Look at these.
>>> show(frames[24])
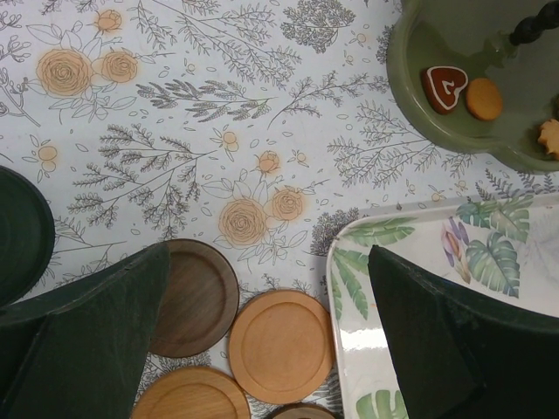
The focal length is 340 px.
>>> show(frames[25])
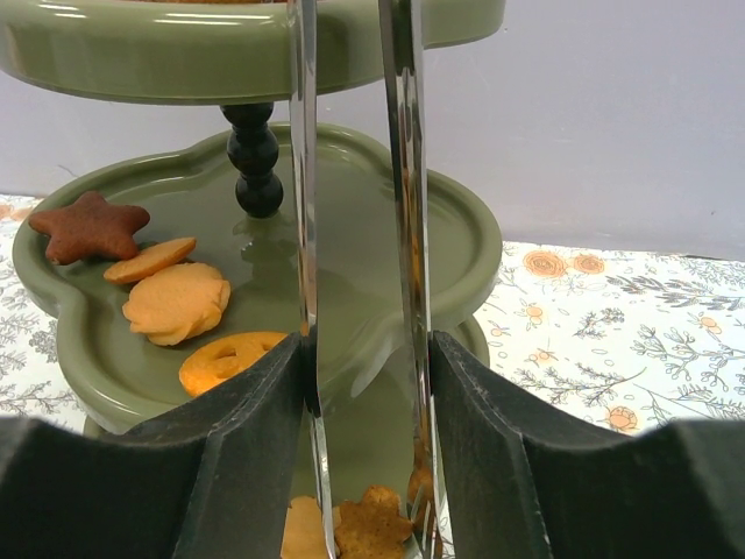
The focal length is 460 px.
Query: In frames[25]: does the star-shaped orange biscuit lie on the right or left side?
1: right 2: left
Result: 2
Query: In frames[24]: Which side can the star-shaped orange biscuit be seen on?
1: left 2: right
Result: 2
